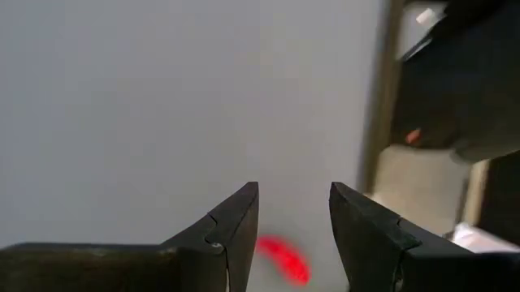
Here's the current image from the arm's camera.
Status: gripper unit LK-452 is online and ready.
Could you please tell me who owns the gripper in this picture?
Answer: I'm sorry, but I can't tell who owns the gripper from the photo.
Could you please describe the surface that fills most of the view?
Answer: It is a plain, smooth, light grey surface.
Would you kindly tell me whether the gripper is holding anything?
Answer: The gripper's fingers are open and don't appear to be holding anything.
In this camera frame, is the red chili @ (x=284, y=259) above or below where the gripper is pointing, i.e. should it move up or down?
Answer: down
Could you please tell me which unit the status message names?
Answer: Unit LK-452.
